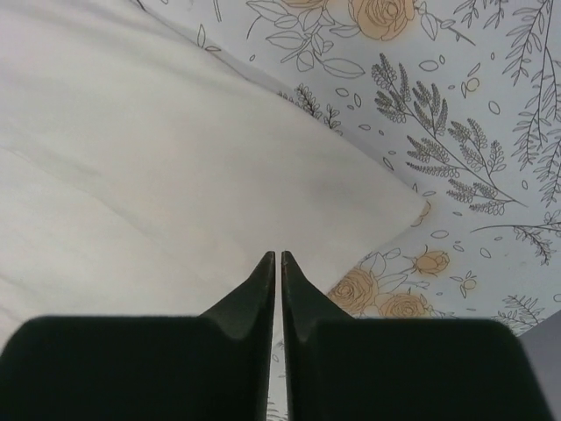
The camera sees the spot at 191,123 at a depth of 187 millimeters.
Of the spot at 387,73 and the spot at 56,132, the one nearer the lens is the spot at 387,73.
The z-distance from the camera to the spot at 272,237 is 213 millimeters.
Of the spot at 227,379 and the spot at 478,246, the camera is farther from the spot at 478,246.
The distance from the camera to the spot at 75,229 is 224 millimeters.
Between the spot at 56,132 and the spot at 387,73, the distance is 185 millimeters.
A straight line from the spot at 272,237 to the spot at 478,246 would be 123 millimeters long.
